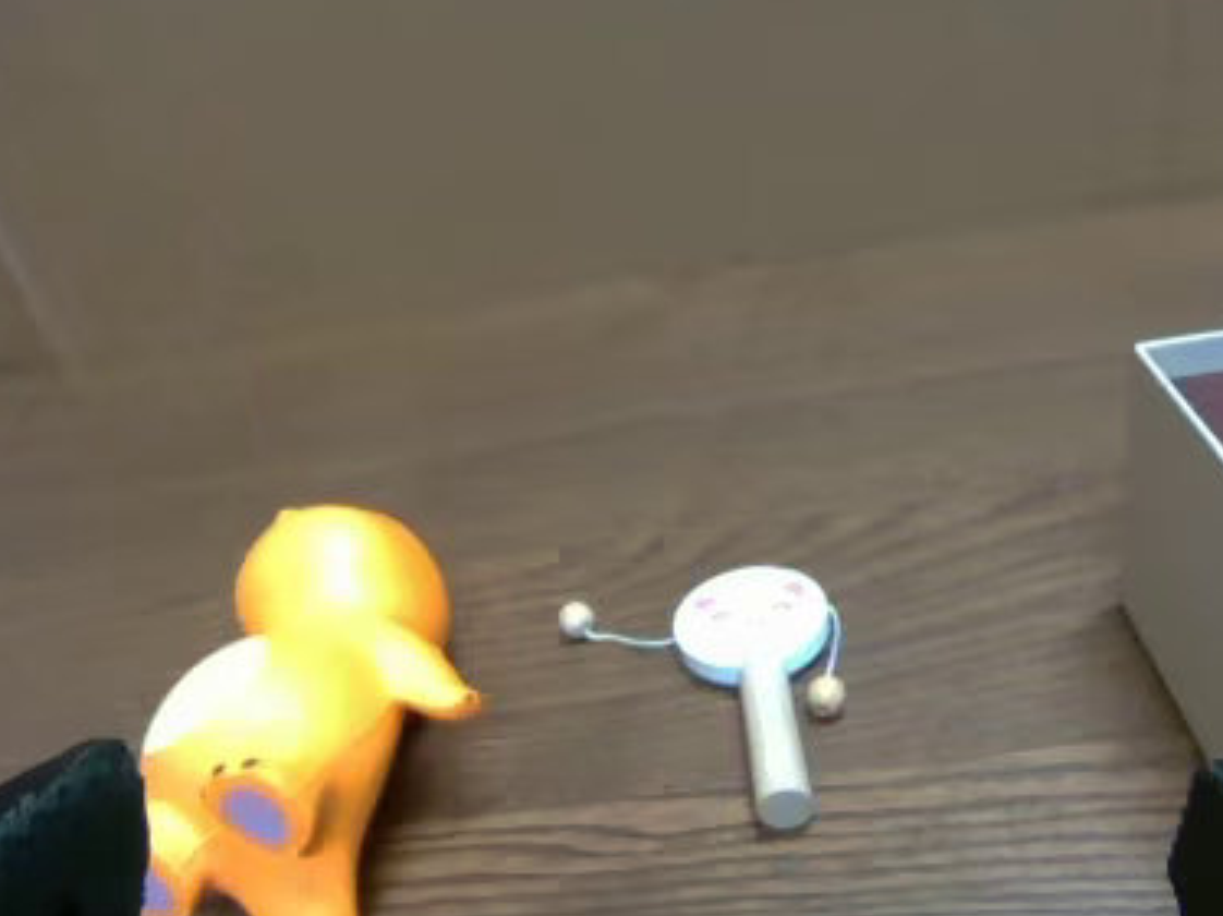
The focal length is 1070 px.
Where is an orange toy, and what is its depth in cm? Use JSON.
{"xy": [266, 750], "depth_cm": 24.3}
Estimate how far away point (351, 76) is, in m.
0.554
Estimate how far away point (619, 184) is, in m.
0.583
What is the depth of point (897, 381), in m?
0.464
